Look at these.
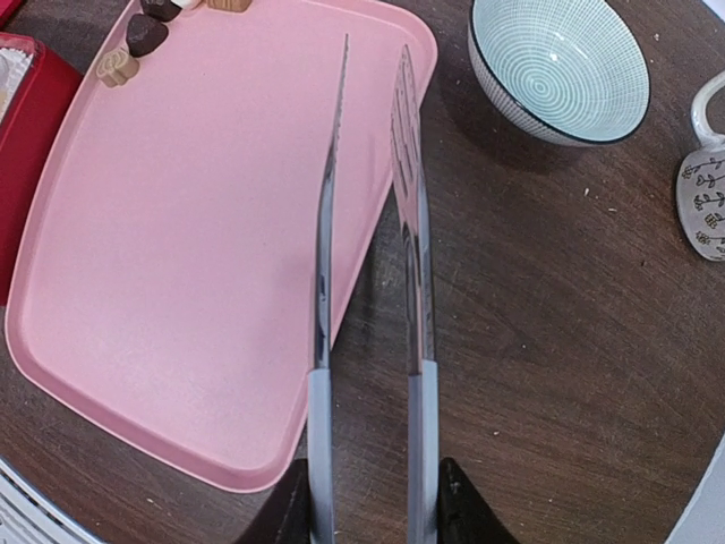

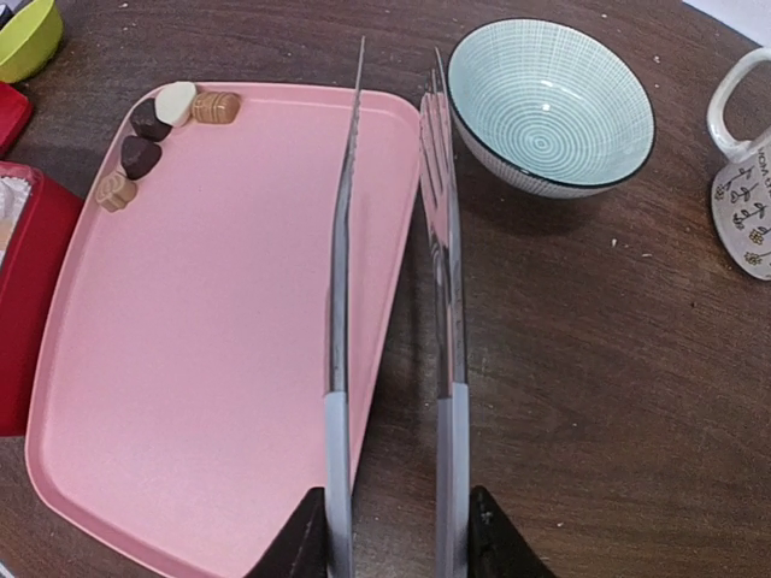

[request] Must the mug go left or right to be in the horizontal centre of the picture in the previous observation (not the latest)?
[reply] left
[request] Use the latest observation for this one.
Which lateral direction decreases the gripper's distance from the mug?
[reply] right
